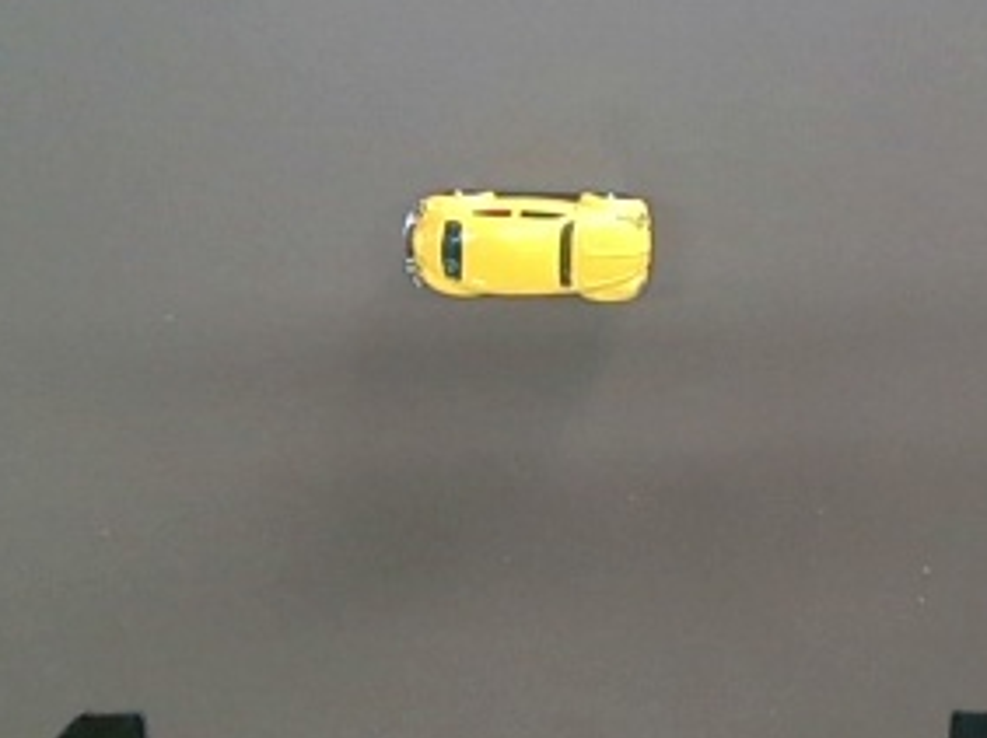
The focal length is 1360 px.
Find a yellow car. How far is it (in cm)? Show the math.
Pixel: (481, 243)
Edges: (407, 248), (649, 248)
Span in the image = 649 - 407 = 242 px
Real span ≈ 10.7 cm
Distance from the camera = focal length × real span / span in the image = 1360 × 10.7 / 242 = 60.1 cm
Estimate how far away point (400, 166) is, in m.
0.616
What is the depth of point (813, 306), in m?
0.635
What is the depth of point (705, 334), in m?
0.635
